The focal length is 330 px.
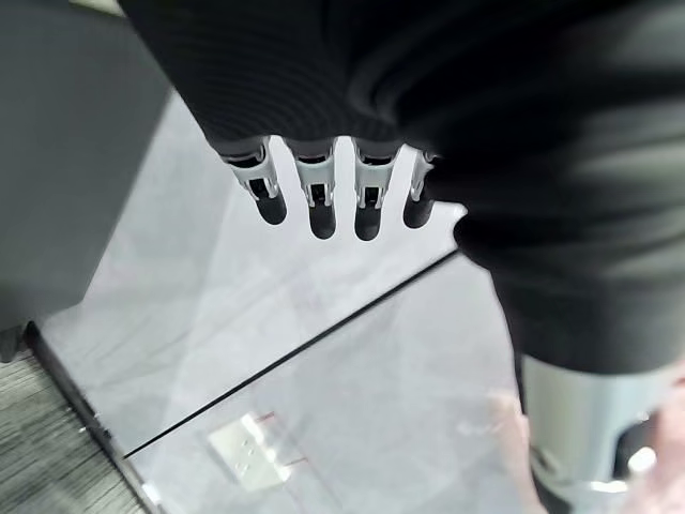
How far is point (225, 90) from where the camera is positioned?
0.076 metres

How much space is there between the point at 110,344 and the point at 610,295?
25.64 inches

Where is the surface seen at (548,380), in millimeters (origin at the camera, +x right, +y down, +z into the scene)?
(47, 25, 79)

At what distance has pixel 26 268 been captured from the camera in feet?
1.198

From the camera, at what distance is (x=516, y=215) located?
0.061 meters

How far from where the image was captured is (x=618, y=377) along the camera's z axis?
0.224 ft

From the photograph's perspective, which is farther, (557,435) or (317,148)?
(317,148)

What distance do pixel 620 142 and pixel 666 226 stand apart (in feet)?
0.055

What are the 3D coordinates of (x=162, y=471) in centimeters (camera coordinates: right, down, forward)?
(-34.2, 35.6, 61.1)

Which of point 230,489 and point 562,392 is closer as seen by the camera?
point 562,392

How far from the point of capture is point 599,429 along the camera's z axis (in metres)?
0.077

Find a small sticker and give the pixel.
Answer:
(248, 453)

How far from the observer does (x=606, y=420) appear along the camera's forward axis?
75 mm

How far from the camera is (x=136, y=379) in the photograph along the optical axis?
54.2cm

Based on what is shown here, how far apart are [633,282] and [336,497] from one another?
46.8 cm

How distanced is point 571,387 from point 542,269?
3.2 centimetres

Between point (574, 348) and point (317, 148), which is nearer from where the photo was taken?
point (574, 348)

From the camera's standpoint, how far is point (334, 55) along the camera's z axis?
0.062m
